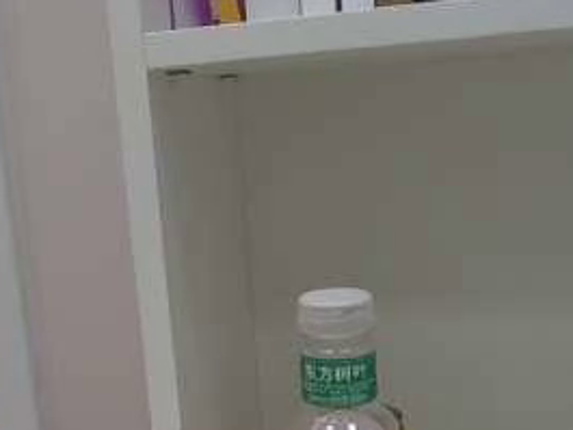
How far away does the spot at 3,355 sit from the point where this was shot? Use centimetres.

74.3

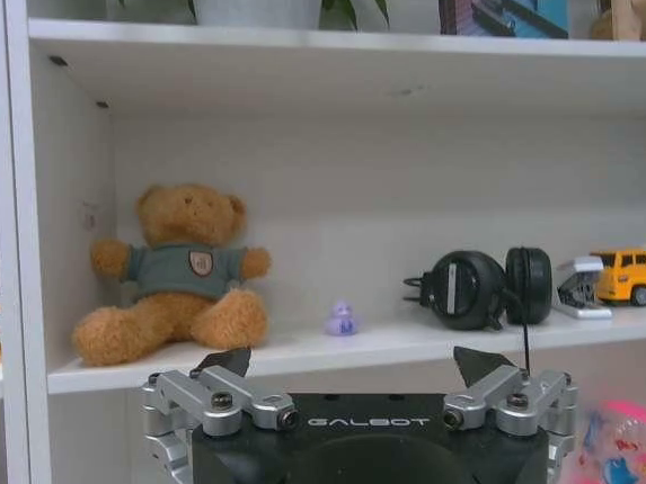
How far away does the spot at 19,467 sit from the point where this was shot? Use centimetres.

41.7

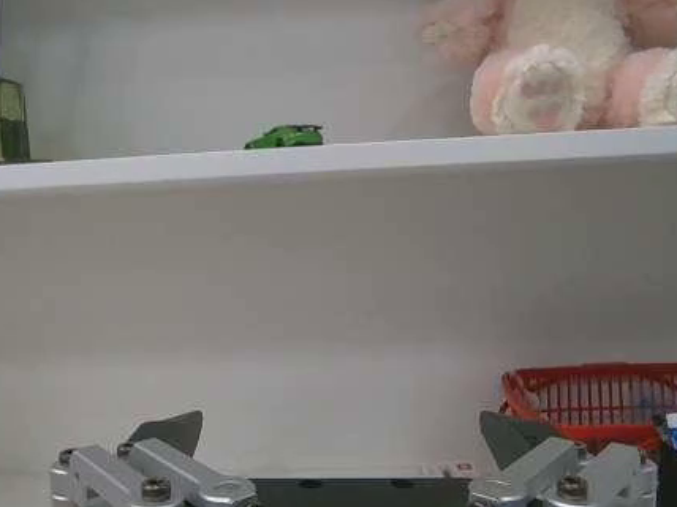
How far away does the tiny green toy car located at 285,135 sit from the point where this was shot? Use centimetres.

49.7

